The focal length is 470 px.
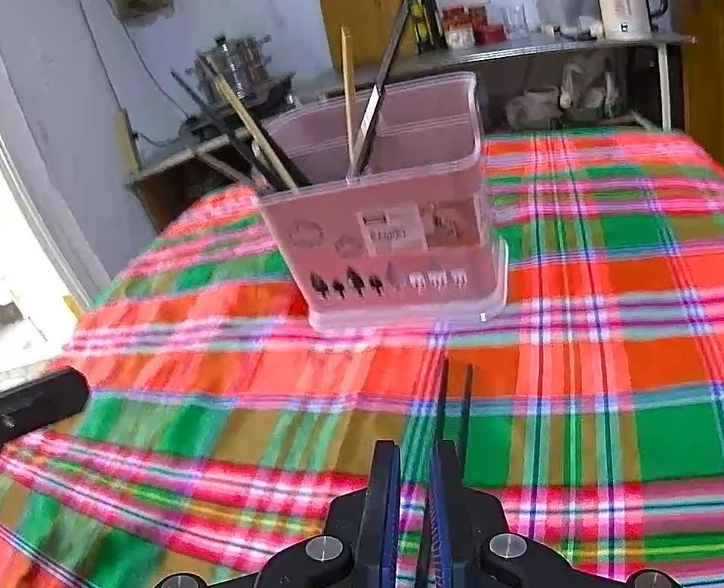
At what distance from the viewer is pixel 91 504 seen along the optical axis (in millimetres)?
271

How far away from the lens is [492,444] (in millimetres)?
222

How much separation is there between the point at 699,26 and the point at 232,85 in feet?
4.96

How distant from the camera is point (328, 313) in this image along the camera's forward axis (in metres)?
0.35

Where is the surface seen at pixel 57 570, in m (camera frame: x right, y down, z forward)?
(-0.217, 0.180, 0.228)

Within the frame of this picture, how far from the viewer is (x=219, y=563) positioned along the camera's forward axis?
21.2cm

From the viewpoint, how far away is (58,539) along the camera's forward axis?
0.821ft

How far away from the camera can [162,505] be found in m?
0.26

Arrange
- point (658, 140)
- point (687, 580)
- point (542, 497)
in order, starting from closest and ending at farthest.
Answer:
point (687, 580) < point (542, 497) < point (658, 140)

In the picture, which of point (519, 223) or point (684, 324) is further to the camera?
point (519, 223)

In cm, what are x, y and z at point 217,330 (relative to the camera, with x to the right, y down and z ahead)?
(-12.4, 3.0, 38.7)

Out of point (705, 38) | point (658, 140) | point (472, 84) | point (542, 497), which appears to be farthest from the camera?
point (705, 38)

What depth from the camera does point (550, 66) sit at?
4.771 ft

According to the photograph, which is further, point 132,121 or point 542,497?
point 132,121

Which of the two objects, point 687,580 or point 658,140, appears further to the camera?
point 658,140

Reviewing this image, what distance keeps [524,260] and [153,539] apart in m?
0.32

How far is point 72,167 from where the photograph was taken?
124.0 centimetres

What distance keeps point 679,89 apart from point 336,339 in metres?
1.51

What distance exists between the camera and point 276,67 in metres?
1.67

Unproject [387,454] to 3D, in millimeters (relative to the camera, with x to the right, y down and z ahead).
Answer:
(6, 39, 108)

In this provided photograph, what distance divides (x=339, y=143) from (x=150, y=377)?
244mm

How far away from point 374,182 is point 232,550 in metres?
0.22

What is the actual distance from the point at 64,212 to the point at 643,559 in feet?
5.09
